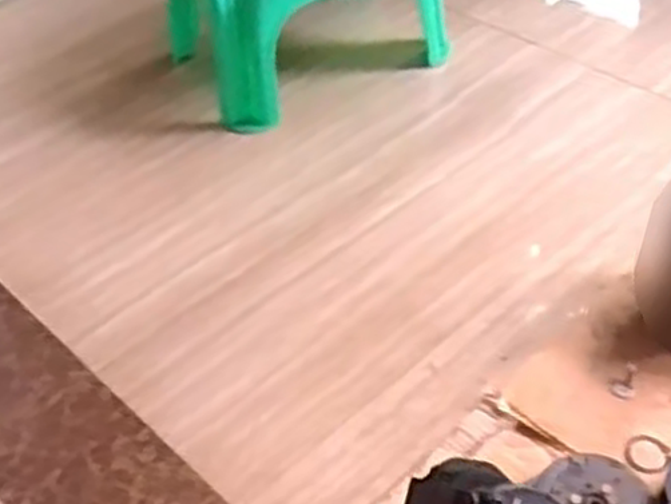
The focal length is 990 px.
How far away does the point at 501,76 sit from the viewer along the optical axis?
1465 millimetres

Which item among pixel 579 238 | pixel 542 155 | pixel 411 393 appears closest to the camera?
pixel 411 393

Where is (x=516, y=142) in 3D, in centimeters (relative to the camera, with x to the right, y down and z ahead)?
(24.5, -14.8, 133.5)

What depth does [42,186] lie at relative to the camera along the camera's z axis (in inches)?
54.49

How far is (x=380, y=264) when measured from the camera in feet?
3.804

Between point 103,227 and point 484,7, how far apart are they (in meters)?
0.764

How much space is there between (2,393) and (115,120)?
1.747ft

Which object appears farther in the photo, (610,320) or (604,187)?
(604,187)

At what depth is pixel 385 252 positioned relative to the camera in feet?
3.855

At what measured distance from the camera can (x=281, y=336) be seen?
1091mm

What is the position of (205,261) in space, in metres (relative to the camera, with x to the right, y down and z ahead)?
(-0.158, 0.011, 1.206)

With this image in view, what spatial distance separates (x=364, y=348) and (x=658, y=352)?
0.303 m

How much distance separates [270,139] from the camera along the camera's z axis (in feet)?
4.591

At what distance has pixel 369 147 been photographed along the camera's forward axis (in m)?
1.359

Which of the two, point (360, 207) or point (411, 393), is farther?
point (360, 207)

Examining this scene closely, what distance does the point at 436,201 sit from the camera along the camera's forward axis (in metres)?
1.258

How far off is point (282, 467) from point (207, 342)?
188 millimetres

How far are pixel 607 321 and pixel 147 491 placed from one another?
0.503 metres

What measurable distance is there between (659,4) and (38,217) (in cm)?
108.6

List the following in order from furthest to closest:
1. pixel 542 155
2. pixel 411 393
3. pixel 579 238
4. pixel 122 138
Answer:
pixel 122 138 → pixel 542 155 → pixel 579 238 → pixel 411 393

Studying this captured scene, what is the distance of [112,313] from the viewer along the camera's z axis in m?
1.162

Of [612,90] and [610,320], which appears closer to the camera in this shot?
[610,320]

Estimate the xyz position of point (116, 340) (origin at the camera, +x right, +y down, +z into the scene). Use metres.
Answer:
(-0.249, 0.100, 1.130)
